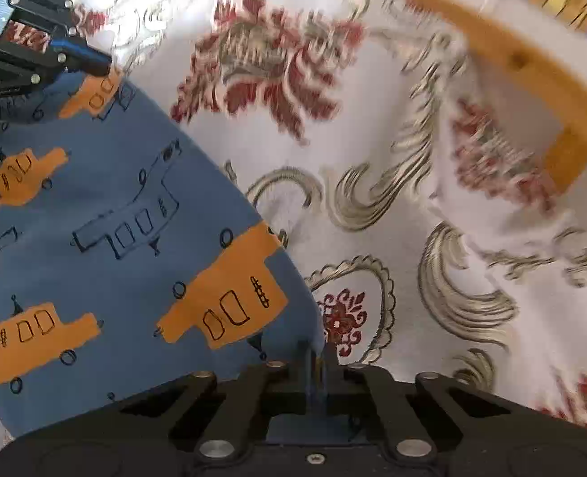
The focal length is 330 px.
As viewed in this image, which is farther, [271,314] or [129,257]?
[129,257]

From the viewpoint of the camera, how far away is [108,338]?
0.503 feet

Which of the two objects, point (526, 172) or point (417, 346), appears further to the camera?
point (526, 172)

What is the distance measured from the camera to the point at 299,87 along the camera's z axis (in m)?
0.225

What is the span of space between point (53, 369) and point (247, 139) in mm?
171

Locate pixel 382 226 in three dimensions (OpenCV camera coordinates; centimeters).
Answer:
(5.1, -0.7, 18.6)

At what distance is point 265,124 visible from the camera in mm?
198

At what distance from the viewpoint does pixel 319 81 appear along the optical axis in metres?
0.236

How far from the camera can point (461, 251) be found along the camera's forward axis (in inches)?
6.18

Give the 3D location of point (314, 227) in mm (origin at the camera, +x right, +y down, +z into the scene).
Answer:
(12, -6, 195)

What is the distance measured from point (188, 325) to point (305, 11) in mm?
282

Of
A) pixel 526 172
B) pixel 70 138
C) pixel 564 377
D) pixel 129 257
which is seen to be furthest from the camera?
pixel 526 172

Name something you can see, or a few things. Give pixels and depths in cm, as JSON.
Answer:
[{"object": "bedspread", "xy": [402, 185], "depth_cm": 18.5}, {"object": "pants", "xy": [110, 230], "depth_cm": 18.0}]

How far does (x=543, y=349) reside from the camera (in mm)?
126

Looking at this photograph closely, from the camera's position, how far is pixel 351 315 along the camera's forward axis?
17.5 cm

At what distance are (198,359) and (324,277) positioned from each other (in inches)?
3.21

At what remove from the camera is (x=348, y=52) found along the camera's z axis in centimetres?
25.5

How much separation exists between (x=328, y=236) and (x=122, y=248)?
0.121 m
